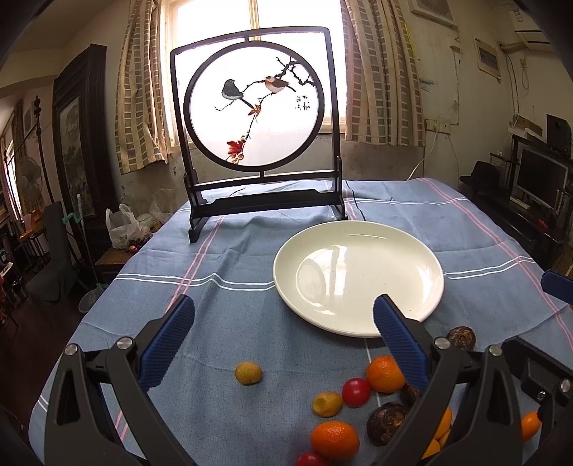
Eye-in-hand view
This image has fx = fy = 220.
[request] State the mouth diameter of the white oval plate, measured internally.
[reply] 24.5 centimetres
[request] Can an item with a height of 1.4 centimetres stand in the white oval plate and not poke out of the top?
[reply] yes
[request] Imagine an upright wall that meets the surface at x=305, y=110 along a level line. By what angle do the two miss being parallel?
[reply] 2 degrees
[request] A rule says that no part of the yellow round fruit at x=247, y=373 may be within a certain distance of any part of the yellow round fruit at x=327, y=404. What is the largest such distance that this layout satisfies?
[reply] 6.0 centimetres
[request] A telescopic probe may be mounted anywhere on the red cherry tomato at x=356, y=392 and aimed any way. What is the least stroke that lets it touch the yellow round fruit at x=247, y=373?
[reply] 8.1 centimetres
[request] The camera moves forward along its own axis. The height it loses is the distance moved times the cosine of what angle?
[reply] 60 degrees
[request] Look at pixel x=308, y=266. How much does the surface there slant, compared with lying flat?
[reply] 5 degrees
